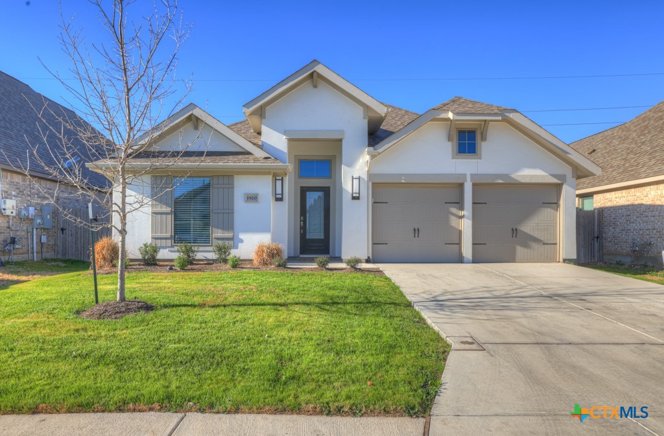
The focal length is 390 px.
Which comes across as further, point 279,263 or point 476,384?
point 279,263

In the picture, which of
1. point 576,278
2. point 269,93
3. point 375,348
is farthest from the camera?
point 269,93

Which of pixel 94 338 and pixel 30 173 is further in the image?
pixel 30 173

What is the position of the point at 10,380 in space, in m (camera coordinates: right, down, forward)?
(-3.04, 1.54, 3.67)

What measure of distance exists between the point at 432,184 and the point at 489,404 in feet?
30.6

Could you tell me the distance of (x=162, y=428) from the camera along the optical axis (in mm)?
2949

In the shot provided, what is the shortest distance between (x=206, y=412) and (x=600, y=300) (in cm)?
709

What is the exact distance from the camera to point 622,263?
13.5 m

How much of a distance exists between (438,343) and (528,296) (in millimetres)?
3525

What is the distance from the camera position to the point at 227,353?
4.27 m

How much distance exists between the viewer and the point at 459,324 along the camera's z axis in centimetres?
551

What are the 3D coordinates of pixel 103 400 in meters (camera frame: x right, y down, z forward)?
(-1.95, 1.56, 3.31)

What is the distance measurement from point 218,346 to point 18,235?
12.7 meters

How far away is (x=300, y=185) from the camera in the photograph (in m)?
13.1

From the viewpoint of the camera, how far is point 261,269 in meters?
9.88

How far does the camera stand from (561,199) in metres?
12.1

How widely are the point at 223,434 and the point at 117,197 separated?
35.2ft

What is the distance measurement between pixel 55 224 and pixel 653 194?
69.5 feet

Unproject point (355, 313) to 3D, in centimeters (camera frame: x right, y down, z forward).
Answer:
(35, 145, 592)

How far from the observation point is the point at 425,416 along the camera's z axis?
3.15 m

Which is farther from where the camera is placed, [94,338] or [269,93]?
[269,93]

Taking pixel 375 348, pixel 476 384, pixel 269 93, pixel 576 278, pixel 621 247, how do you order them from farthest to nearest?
pixel 621 247, pixel 269 93, pixel 576 278, pixel 375 348, pixel 476 384

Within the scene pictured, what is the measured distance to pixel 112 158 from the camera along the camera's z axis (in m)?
11.3
